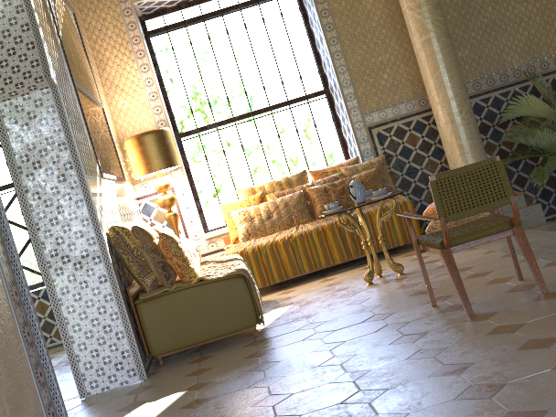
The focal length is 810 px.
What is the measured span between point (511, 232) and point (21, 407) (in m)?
4.56

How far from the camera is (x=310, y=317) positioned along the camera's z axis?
29.2 ft

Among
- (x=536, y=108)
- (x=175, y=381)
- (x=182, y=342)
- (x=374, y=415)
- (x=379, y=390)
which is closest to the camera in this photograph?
(x=374, y=415)

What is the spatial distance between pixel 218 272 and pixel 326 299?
5.33 feet

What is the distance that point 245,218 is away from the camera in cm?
1239

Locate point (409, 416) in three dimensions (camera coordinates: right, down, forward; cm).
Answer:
(76, 121, 476)

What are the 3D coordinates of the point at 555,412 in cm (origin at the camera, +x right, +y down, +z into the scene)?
(140, 103, 421)

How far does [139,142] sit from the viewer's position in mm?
11886

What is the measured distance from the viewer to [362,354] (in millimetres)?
6573

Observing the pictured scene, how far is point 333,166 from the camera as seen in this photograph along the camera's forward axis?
1311cm

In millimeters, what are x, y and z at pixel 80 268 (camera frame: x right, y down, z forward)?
(-1989, 603, 8016)

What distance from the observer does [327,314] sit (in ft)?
28.9

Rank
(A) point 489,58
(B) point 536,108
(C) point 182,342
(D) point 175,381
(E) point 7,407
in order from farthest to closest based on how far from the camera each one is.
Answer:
(A) point 489,58
(B) point 536,108
(C) point 182,342
(D) point 175,381
(E) point 7,407

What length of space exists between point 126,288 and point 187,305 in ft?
2.20

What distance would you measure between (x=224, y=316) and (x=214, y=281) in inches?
15.3

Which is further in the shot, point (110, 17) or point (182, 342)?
point (110, 17)

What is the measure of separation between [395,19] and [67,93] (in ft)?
21.2

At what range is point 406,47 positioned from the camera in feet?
43.7

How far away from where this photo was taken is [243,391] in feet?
21.2

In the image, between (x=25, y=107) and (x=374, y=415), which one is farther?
(x=25, y=107)

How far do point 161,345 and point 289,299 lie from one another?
2622 millimetres

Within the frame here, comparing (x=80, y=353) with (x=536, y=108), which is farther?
(x=536, y=108)

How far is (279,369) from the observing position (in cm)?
687
